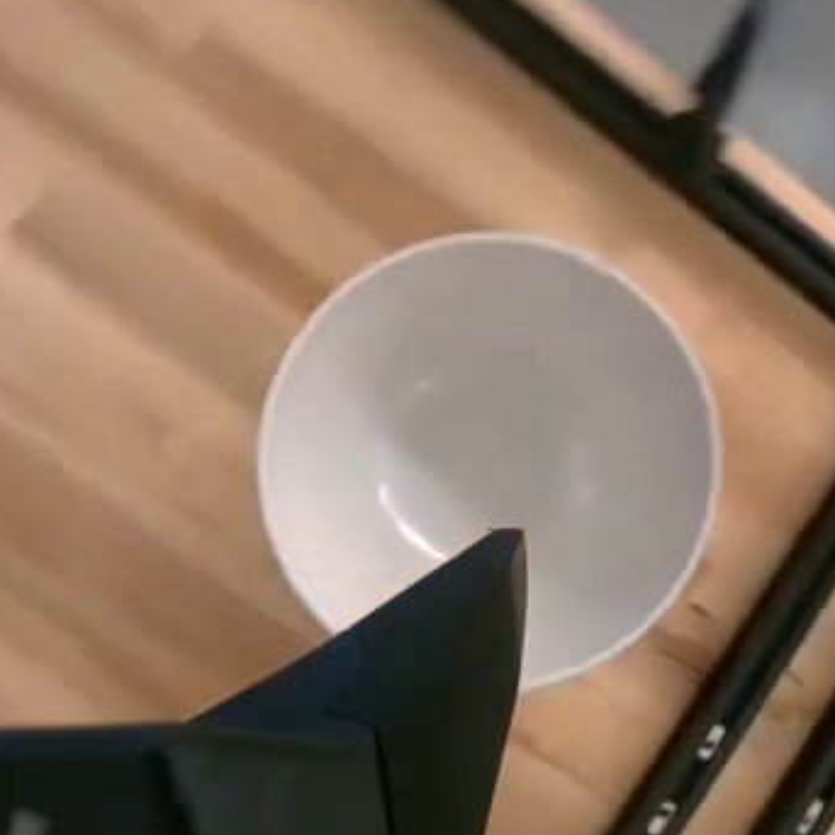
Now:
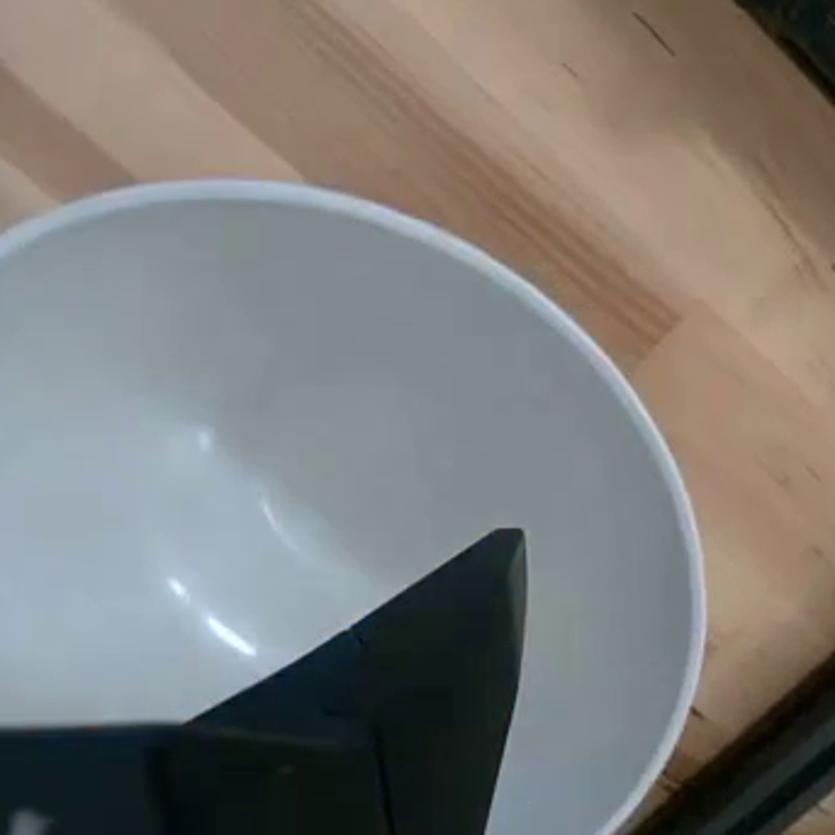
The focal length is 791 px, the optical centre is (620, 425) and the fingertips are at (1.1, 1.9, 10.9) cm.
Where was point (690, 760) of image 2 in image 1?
[703, 651]
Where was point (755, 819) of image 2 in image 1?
[748, 686]
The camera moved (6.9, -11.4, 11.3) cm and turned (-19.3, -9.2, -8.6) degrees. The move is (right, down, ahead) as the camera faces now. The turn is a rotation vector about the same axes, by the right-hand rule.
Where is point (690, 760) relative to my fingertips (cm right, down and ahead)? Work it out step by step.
Same point in image 1: (703, 651)
Lens distortion: small
Corrected for the turn = (703, 651) rotated by (19.3, 9.2, 8.6) degrees = (815, 401)
Parallax in y = 401 - 760 = -359 px
Pixels from centre = 401 - 425 = -24 px
Depth = (focal length * move down - pixels from centre * move ahead) / parallax = (791 * (-11.4) - (-24) * 11.3) / (-359) = (-9017.4 - (-271.2)) / (-359) = -8746.2 / (-359) = 24.4 cm
Right of the camera = (x - centre x) * depth / focal length = (690 - 620) * 24.4 / 791 = 2.2 cm
Down from the camera = (y - centre y) * depth / focal length = (760 - 425) * 24.4 / 791 = 10.3 cm
From the fingertips = (right, down, depth) - fingertips = (2.2, 10.3, 24.4) - (1.1, 1.9, 10.9) = (1.1, 8.4, 13.5) cm
Is that point where the fingertips would close? no
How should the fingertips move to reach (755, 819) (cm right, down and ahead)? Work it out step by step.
Same point in image 1: (748, 686)
Lens distortion: small
Corrected for the turn = (748, 686) rotated by (19.3, 9.2, 8.6) degrees = (852, 440)
Parallax in y = 440 - 819 = -379 px
Pixels from centre = 440 - 425 = 15 px
Depth = (focal length * move down - pixels from centre * move ahead) / parallax = (791 * (-11.4) - 15 * 11.3) / (-379) = (-9017.4 - 169.5) / (-379) = -9186.9 / (-379) = 24.2 cm
Right of the camera = (x - centre x) * depth / focal length = (755 - 620) * 24.2 / 791 = 4.1 cm
Down from the camera = (y - centre y) * depth / focal length = (819 - 425) * 24.2 / 791 = 12.1 cm
From the fingertips = (right, down, depth) - fingertips = (4.1, 12.1, 24.2) - (1.1, 1.9, 10.9) = (3.0, 10.2, 13.3) cm
Is that point where the fingertips would close? no
